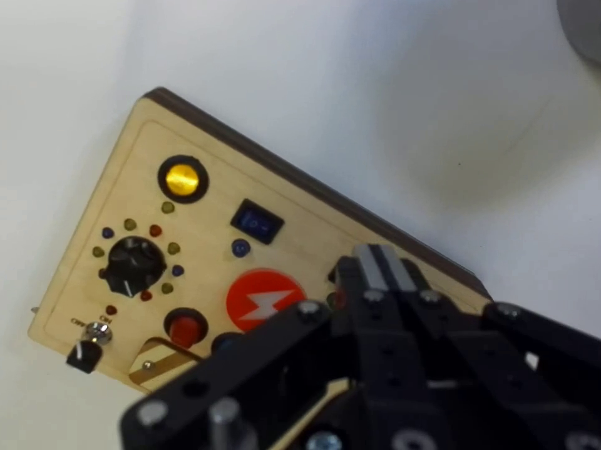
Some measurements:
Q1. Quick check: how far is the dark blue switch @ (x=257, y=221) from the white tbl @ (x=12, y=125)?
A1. 13.1 centimetres

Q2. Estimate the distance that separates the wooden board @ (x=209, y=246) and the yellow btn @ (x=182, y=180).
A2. 3.4 centimetres

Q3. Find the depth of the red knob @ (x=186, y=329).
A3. 22.2 centimetres

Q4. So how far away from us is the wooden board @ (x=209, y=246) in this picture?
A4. 21.3 centimetres

